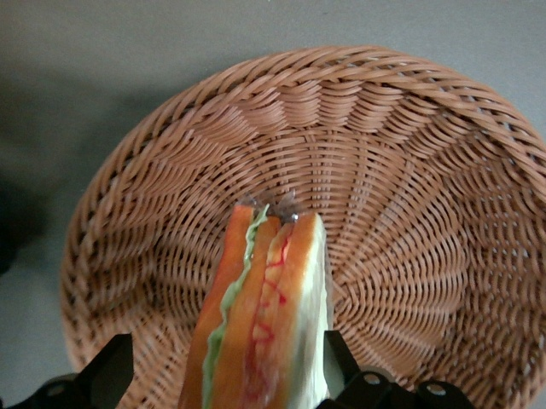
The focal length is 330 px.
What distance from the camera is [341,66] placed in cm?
15.7

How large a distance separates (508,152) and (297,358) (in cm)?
15.1

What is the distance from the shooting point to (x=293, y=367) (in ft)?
0.410

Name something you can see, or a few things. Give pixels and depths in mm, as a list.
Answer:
- basket [410,213]: 211 mm

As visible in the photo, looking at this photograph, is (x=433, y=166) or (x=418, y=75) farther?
(x=433, y=166)

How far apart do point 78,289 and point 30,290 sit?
7.5 centimetres

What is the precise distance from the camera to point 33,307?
0.217 meters

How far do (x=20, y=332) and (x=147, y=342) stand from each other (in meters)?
0.094

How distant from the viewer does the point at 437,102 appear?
0.554ft

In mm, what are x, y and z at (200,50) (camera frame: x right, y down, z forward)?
(-42, -89, 185)

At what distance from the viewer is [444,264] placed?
0.221 m

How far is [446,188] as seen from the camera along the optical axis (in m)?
0.206

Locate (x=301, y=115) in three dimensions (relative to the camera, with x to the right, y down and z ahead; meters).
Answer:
(0.014, -0.051, 0.181)

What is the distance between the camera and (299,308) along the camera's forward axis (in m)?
0.135

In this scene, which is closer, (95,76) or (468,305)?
(95,76)

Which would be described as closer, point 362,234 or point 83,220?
point 83,220

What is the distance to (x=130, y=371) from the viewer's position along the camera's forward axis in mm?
140
